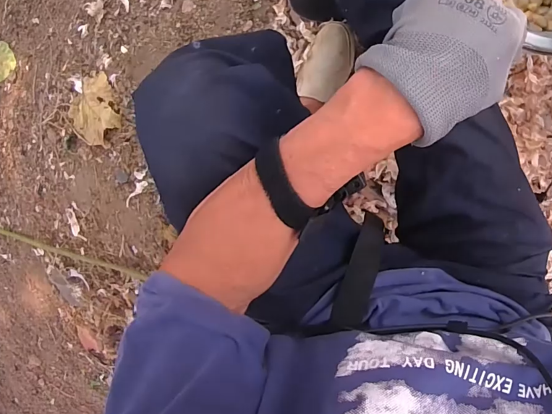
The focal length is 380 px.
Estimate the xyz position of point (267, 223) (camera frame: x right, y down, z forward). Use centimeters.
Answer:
(-0.6, 1.1, 25.9)

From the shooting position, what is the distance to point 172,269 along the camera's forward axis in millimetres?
291

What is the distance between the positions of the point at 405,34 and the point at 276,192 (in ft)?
0.442

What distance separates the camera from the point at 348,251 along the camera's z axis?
1.343 feet

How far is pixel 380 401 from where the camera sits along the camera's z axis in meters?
0.210

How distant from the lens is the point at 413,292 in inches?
14.53

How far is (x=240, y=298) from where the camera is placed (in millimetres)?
290

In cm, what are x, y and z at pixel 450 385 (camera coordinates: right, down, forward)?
(11.0, 13.1, 22.8)

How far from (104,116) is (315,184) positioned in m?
0.796

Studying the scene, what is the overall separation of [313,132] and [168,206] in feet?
0.514

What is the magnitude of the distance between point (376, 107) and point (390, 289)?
0.220 m

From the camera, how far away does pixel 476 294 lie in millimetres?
355

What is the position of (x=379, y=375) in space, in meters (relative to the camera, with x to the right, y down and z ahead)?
(0.061, 0.116, 0.235)

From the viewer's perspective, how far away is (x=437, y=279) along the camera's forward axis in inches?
14.88

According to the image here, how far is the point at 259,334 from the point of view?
29.3cm

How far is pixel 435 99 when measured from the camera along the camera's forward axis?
8.11 inches
